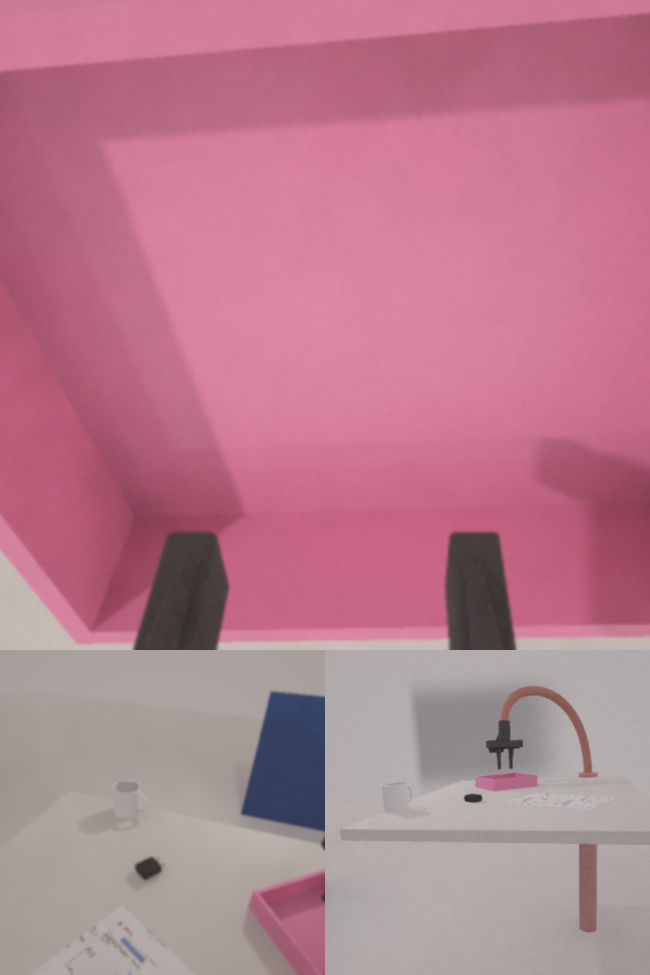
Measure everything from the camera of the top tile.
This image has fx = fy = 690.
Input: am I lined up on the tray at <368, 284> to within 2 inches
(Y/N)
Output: Y
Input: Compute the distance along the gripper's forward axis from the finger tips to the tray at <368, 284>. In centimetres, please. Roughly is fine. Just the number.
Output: 7
